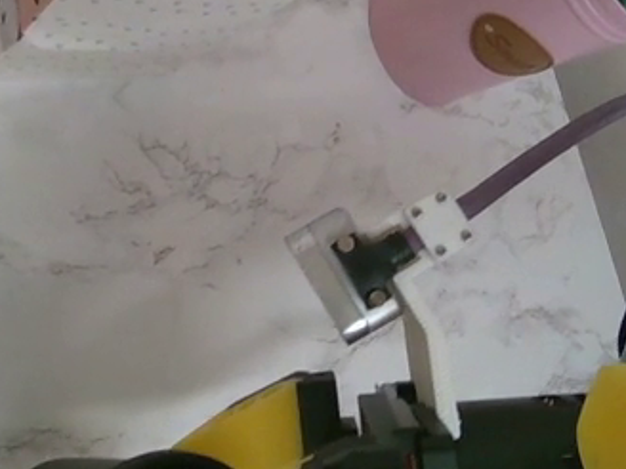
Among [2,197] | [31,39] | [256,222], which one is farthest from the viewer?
[256,222]

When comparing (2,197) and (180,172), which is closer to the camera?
(2,197)

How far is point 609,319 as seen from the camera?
2.136ft

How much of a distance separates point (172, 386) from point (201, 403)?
0.063ft

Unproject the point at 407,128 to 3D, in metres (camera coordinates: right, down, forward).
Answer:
(0.064, -0.074, 0.527)

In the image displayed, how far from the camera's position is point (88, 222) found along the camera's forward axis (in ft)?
1.190

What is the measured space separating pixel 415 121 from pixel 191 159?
0.625 feet

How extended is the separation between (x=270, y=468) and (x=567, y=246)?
39.7cm

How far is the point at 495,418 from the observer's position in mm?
250

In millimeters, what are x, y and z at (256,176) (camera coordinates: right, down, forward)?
(-33, -34, 435)

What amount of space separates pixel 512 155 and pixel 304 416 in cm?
35.7

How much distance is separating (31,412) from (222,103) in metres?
0.198

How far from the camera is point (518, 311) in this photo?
0.575 meters

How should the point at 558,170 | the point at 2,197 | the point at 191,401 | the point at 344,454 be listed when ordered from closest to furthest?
1. the point at 344,454
2. the point at 2,197
3. the point at 191,401
4. the point at 558,170

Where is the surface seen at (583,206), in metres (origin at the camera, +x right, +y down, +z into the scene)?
(0.220, -0.025, 0.654)

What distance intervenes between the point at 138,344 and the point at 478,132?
1.061 ft

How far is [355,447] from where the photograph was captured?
20.4 cm

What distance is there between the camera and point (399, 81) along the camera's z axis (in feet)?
1.719

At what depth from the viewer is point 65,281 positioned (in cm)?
35.1

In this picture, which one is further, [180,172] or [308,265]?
[180,172]

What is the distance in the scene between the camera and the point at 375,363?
1.560ft

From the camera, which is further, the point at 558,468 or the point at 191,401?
the point at 191,401

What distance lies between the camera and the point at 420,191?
0.527 m
